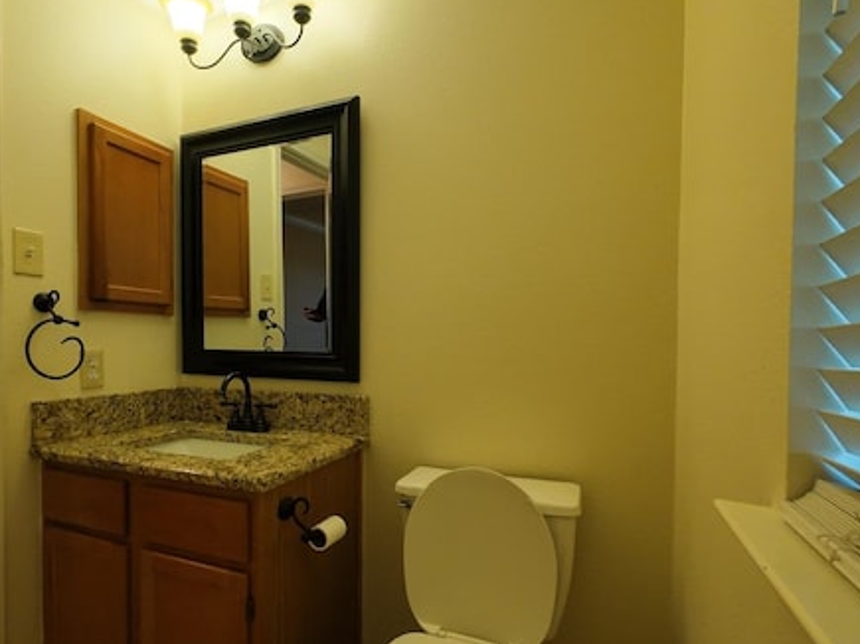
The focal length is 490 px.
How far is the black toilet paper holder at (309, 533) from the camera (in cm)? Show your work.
Endpoints: (278, 504), (343, 538)
Actual size ~ 17.7 cm
Apparent size = sqrt((343 - 278)**2 + (538 - 504)**2) = 73 px
Depth = focal length * actual size / apparent size = 490 * 17.7 / 73 = 118.8 cm
